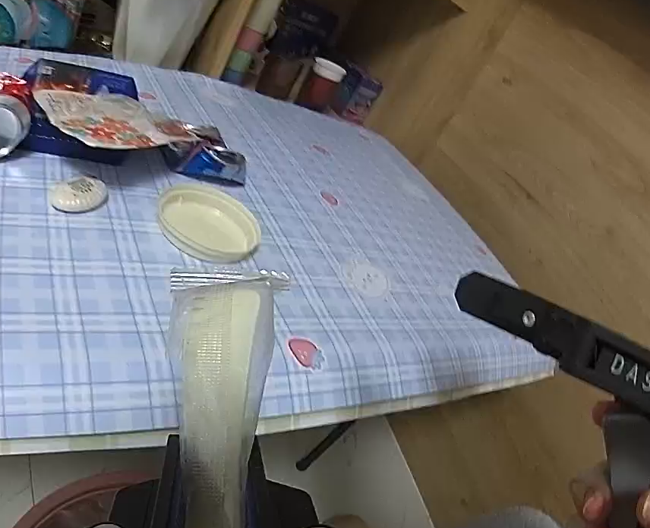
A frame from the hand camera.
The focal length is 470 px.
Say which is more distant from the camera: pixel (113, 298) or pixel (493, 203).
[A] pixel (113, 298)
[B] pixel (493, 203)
B

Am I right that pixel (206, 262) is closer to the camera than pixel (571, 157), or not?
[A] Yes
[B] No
A

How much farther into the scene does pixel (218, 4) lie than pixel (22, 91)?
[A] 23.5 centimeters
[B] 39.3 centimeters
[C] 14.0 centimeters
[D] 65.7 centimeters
B

